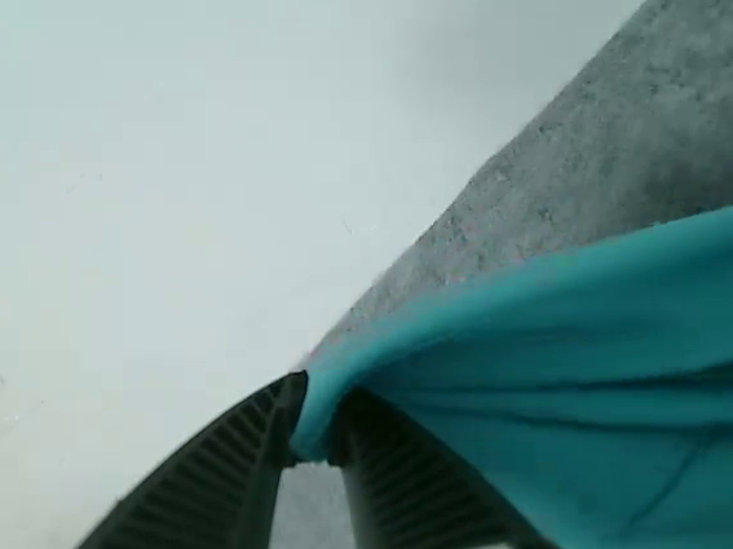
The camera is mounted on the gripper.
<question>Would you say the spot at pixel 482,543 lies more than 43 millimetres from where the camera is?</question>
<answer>yes</answer>
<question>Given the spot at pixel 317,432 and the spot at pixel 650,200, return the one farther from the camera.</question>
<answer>the spot at pixel 650,200</answer>
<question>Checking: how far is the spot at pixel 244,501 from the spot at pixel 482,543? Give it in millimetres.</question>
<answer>37 millimetres</answer>
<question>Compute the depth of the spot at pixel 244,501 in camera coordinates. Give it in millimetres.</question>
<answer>92 millimetres</answer>
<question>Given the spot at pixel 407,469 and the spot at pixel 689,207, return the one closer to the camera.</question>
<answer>the spot at pixel 407,469</answer>
